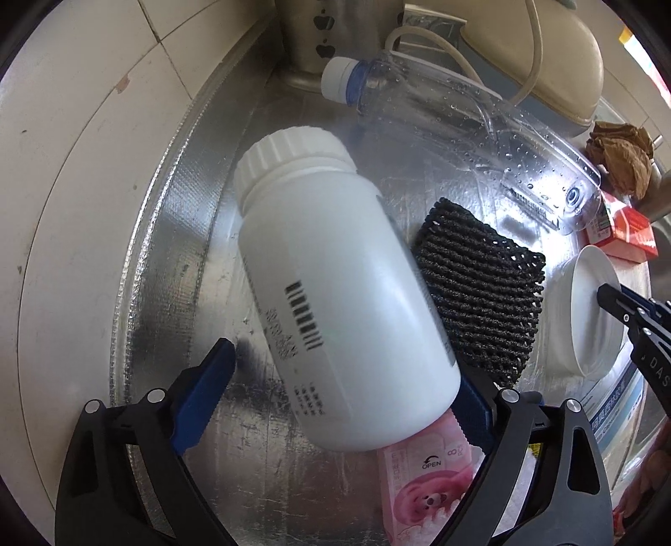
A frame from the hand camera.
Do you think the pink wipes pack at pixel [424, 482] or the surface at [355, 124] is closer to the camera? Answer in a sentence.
Comparing the pink wipes pack at pixel [424, 482] with the surface at [355, 124], the nearer to the camera is the pink wipes pack at pixel [424, 482].
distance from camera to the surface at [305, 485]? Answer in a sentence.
The camera is separated from the surface at [305, 485] by 4.0 inches.
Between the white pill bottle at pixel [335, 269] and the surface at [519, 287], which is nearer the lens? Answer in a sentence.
Between the surface at [519, 287] and the white pill bottle at pixel [335, 269], the one more in the foreground is the white pill bottle at pixel [335, 269].
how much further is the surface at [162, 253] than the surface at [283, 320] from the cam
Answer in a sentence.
How much farther the surface at [162, 253] is than the surface at [283, 320] from the camera: 1.0 inches.
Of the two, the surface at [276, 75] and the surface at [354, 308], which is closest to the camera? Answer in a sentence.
When the surface at [276, 75] and the surface at [354, 308] are compared by distance to the camera, the closer is the surface at [354, 308].
